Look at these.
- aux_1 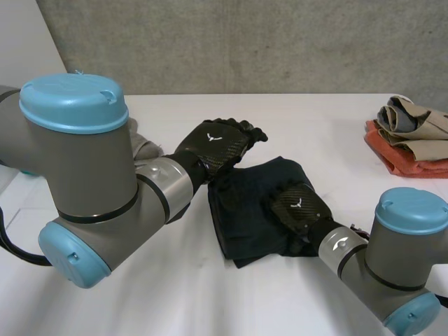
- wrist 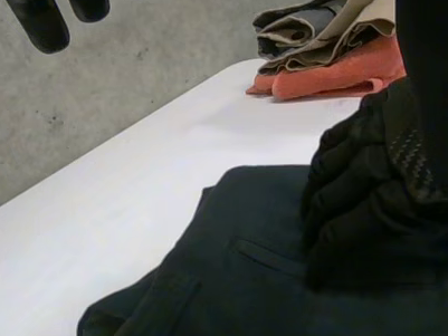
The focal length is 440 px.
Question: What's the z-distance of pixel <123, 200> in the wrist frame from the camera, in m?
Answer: 0.520 meters

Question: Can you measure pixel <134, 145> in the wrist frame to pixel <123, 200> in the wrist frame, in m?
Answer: 0.188 meters

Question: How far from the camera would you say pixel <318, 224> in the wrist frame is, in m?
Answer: 0.246 meters

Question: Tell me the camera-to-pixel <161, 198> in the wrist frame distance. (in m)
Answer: 0.491 meters

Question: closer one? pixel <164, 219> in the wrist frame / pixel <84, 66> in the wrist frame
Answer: pixel <164, 219> in the wrist frame

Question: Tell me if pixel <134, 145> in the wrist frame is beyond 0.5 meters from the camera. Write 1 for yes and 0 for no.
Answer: 1

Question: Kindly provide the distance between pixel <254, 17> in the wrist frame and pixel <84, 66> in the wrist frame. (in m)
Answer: 0.456 meters

